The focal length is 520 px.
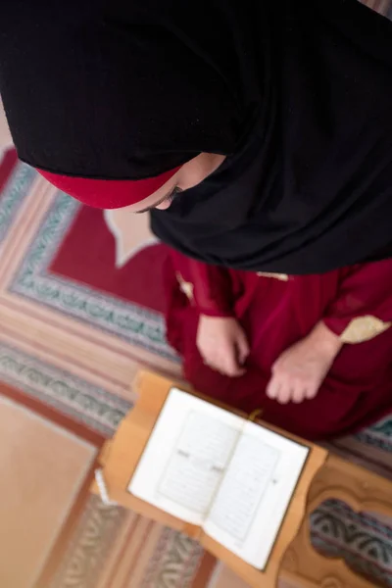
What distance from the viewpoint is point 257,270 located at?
2.62 feet

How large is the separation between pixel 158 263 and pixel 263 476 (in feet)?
1.93

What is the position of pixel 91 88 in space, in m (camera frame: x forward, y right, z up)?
(0.38, -0.08, 0.15)

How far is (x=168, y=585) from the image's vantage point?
1.00 meters

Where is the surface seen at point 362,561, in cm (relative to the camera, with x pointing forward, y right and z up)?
(95, 30, -48)

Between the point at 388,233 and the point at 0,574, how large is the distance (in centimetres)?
99

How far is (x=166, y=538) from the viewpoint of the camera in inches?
40.5

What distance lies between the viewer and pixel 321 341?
85cm

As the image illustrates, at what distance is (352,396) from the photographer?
888 millimetres

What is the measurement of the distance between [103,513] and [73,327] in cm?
41

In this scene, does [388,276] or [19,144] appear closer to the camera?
[19,144]

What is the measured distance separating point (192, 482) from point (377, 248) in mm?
460

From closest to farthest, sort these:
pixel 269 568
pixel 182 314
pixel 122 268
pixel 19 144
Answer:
pixel 19 144 → pixel 269 568 → pixel 182 314 → pixel 122 268

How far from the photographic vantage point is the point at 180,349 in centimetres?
108

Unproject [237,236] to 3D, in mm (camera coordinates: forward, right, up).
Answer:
(716, 57, 78)

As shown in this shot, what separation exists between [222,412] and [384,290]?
1.01 feet

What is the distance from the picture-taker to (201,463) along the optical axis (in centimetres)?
84

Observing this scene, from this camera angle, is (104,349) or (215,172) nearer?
(215,172)

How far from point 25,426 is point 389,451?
2.52 ft

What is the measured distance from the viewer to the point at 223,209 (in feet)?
1.99

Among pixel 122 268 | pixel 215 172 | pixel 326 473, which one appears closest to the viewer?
pixel 215 172

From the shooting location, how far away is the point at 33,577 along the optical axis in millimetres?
1047

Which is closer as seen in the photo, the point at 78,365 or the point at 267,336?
the point at 267,336
